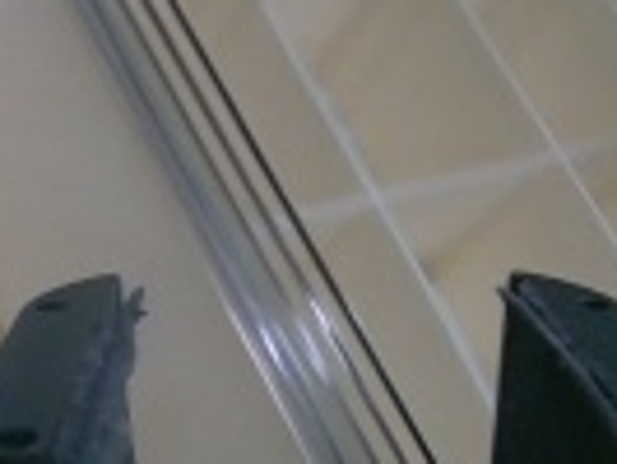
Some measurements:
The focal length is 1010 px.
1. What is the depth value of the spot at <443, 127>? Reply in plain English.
The range from the camera to the spot at <443, 127> is 9.5 in.
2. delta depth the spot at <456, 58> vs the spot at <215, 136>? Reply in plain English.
Along the optical axis, the spot at <456, 58> is offset behind the spot at <215, 136> by 4.4 in.
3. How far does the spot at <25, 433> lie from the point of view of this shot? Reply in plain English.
From the look of it, the spot at <25, 433> is 2.9 in from the camera.
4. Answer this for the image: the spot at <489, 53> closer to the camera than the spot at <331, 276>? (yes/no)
no
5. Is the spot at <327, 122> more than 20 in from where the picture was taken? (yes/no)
no
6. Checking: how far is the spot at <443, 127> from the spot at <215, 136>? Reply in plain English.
In the real scene, the spot at <443, 127> and the spot at <215, 136> are separated by 4.9 in, point to point.
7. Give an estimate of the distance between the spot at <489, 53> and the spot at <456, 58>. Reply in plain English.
The spot at <456, 58> lies at a distance from the spot at <489, 53> of about 0.3 in.
